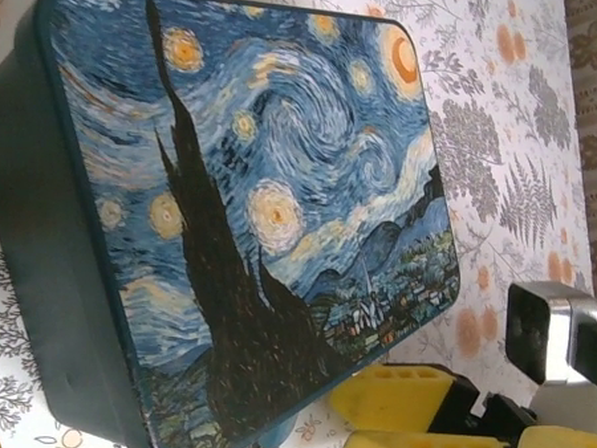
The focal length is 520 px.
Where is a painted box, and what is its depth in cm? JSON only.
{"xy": [214, 187], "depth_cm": 14.6}
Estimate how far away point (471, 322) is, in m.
0.41
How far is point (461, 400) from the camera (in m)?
0.27
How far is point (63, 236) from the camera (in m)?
0.13
